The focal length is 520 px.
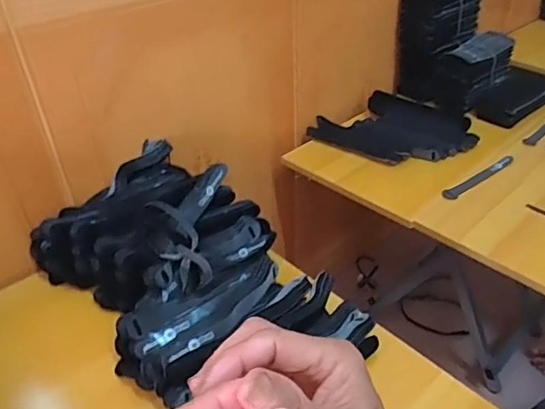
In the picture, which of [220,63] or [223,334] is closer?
[223,334]

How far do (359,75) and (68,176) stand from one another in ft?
2.082

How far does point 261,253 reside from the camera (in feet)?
2.301

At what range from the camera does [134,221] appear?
0.664 meters

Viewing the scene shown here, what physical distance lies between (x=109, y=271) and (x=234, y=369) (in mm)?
484

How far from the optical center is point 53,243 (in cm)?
70.8

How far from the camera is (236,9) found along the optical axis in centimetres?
86.6

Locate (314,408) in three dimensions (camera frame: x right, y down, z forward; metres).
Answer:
(0.018, 0.090, 0.225)

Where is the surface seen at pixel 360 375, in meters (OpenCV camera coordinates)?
(0.043, 0.084, 0.250)

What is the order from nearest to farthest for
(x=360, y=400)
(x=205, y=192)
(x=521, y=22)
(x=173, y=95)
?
(x=360, y=400), (x=205, y=192), (x=173, y=95), (x=521, y=22)

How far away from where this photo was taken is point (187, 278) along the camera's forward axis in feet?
2.129

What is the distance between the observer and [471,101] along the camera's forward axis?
3.547 feet

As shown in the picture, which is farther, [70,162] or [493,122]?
[493,122]

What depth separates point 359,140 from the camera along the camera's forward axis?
996 millimetres

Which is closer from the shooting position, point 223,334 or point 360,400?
point 360,400

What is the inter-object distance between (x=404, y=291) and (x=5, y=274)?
994 millimetres

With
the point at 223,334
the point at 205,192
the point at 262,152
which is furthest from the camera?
the point at 262,152

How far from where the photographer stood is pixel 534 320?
4.114ft

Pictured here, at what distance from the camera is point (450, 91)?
1073mm

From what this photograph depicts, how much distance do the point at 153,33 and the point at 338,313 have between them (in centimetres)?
48.4

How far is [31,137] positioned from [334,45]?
1.919 ft

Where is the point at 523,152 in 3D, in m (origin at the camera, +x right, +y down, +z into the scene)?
(0.488, -0.103, 0.970)

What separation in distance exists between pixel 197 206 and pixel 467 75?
27.10 inches
